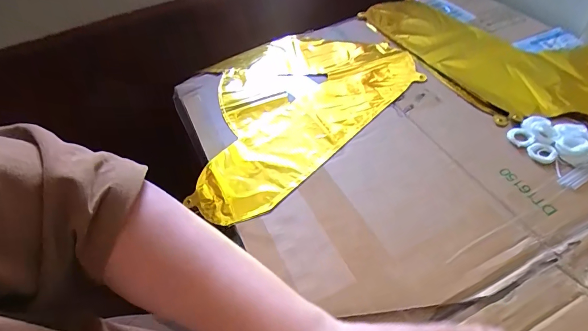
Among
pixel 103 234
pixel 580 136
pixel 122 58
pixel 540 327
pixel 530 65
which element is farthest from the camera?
pixel 122 58

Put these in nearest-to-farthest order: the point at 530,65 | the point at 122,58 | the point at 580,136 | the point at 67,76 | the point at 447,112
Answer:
1. the point at 580,136
2. the point at 447,112
3. the point at 530,65
4. the point at 122,58
5. the point at 67,76

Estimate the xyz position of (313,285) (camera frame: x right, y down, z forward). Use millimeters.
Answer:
(18, 109, 316)

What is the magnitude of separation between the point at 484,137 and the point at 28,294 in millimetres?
457

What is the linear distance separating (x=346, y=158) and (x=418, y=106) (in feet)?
0.44

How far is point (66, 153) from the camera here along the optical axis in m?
0.23

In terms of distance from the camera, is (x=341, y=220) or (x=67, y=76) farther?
(x=67, y=76)

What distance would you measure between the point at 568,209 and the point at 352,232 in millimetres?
215

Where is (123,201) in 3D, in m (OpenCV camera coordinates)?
(-0.114, 0.024, 0.232)

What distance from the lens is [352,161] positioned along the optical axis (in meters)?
0.41

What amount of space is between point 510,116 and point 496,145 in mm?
54

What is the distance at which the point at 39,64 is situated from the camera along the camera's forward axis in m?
0.72

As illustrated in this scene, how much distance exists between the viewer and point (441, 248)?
327mm

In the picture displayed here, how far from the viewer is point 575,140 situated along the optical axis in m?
0.38

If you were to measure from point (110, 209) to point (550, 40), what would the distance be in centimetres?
65.7

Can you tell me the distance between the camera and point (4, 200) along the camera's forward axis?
0.642 feet

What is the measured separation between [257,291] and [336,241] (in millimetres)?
133

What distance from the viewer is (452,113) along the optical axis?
0.45 meters

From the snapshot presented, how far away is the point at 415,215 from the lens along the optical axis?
35.2 cm

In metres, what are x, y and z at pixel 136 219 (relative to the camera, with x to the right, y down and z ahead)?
(-0.107, 0.037, 0.234)

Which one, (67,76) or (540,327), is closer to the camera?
(540,327)

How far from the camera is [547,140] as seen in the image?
1.296ft
